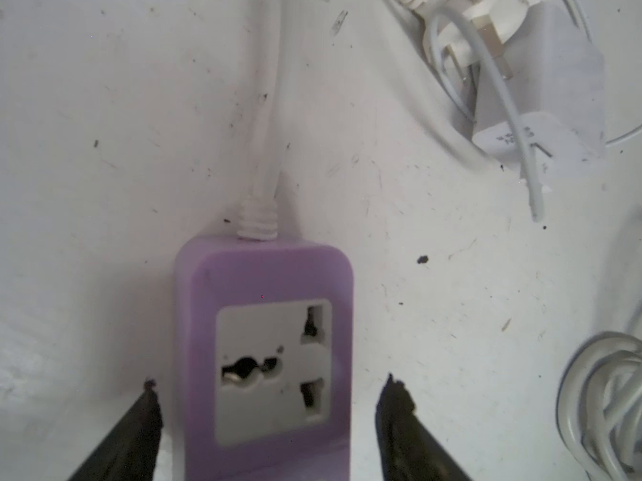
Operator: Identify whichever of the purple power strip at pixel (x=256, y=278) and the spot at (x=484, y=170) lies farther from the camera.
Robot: The spot at (x=484, y=170).
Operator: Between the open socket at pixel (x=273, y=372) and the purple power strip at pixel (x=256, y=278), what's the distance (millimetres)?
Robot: 27 millimetres.
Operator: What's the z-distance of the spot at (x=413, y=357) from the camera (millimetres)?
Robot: 154 millimetres.
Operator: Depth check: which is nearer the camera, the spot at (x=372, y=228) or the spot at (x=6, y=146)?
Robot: The spot at (x=6, y=146).
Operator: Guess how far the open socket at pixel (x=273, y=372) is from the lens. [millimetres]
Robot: 96 millimetres.
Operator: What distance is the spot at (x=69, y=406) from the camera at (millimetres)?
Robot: 89 millimetres.
